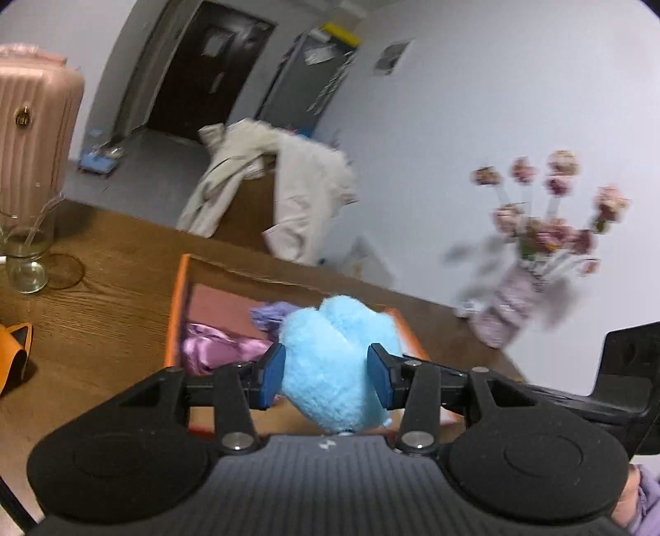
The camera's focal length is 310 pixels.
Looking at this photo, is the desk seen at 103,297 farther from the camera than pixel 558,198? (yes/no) no
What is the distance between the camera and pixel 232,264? 510 mm
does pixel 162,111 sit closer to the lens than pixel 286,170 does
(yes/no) no
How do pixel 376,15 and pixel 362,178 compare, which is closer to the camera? pixel 362,178
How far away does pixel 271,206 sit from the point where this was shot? 1048 mm
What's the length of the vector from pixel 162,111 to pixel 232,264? 4311 mm
